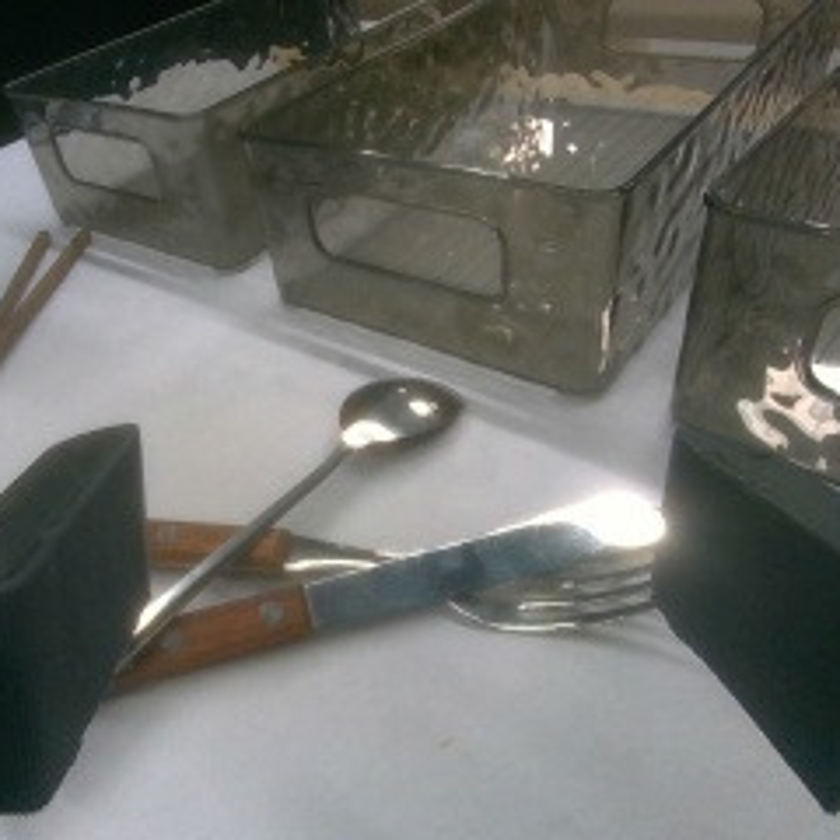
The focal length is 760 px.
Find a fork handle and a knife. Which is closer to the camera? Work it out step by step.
Fork handle: at (180, 540), depth: about 22.7 cm
Knife: at (246, 624), depth: about 19.8 cm
Comparison: 19.8 < 22.7
Closer to the camera: knife
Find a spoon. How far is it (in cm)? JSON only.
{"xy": [397, 411], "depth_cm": 27.0}
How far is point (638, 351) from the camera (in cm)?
27.7
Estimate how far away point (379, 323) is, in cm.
30.4
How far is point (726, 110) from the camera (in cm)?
25.7
